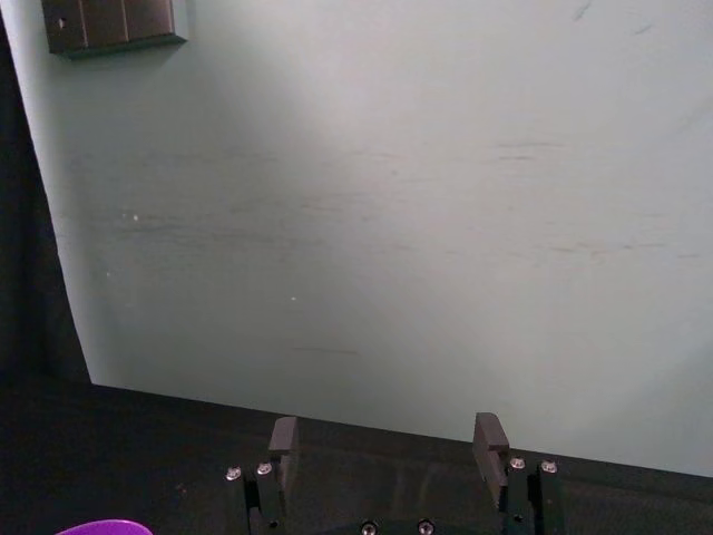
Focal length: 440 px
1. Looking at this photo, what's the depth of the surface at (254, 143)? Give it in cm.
The surface at (254, 143) sits about 72.0 centimetres away.
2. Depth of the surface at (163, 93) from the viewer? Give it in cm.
It's about 75.3 centimetres away.
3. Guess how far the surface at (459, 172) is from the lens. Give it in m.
Maybe 0.633 metres.
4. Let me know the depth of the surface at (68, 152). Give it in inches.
It's about 33.0 inches away.
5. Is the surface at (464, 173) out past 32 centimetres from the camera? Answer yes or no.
yes
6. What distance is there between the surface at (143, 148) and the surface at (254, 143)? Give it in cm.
Roughly 22.7 centimetres in a straight line.
